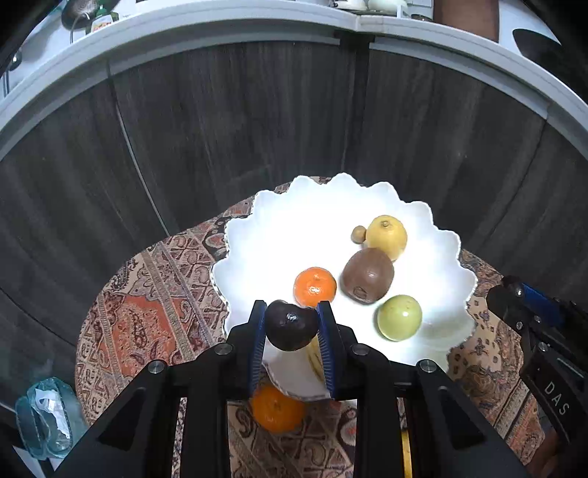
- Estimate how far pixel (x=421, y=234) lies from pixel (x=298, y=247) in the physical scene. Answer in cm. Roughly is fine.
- Straight line: 17 cm.
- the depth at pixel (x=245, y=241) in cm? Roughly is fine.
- Roughly 25 cm from the viewpoint.
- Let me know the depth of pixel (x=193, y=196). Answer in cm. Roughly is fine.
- 36 cm, roughly.
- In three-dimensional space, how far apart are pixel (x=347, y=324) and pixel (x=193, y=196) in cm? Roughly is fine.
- Looks like 31 cm.
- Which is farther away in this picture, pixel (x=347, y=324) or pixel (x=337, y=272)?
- Pixel (x=337, y=272) is deeper.
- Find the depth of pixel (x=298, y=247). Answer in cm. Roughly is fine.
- 29 cm from the camera.
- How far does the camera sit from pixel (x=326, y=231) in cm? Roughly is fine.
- 30 cm.
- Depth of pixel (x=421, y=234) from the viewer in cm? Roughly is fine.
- I'd say 27 cm.
